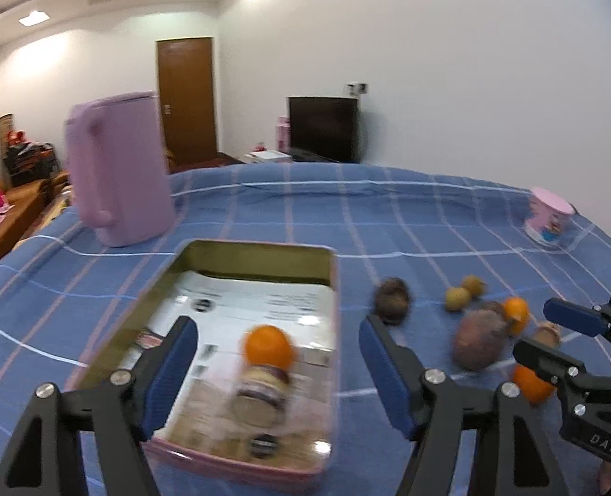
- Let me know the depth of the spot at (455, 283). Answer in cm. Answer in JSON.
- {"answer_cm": 29.7}
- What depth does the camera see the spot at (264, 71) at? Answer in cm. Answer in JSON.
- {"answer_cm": 252.2}
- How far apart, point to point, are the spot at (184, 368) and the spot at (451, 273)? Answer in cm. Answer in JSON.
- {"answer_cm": 31.8}
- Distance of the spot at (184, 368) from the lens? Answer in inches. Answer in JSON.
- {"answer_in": 3.5}
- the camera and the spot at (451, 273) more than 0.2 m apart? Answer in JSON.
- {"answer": true}
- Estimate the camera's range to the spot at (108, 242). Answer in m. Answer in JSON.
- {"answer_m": 0.335}
